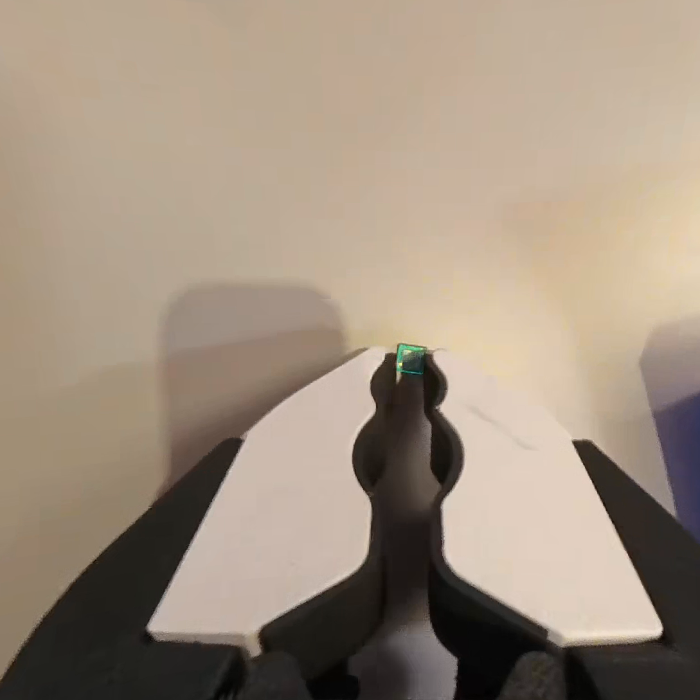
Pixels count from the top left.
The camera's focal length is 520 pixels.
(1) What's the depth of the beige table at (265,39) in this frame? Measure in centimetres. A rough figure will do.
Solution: 15 cm
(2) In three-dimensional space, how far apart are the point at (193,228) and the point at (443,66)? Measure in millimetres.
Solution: 83 mm
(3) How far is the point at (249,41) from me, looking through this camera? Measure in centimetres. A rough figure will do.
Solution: 15 cm
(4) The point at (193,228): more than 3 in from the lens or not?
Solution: yes
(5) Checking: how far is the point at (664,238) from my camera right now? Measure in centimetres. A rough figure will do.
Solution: 15 cm
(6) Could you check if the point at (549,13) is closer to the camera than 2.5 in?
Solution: no
